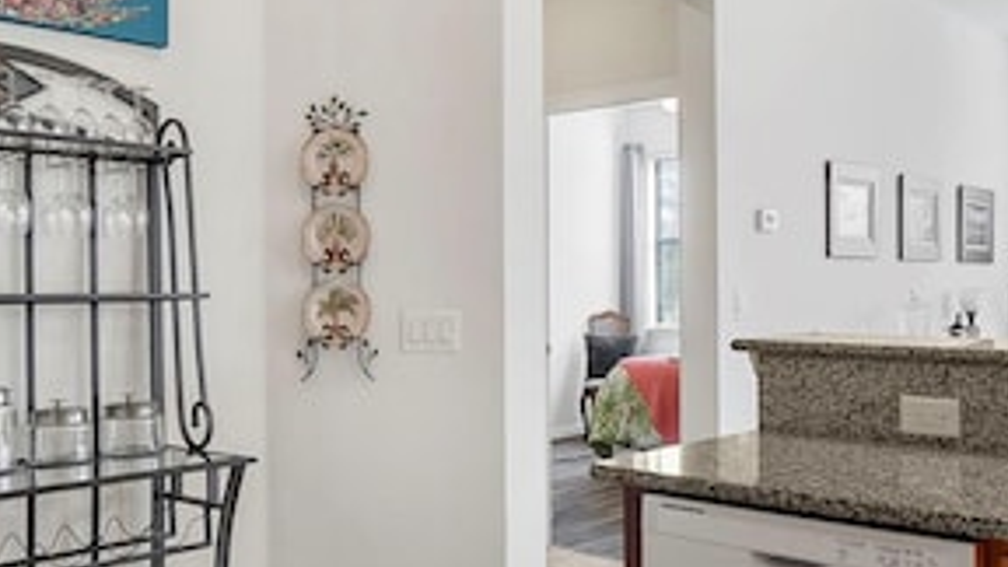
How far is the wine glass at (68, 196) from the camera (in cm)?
266.0
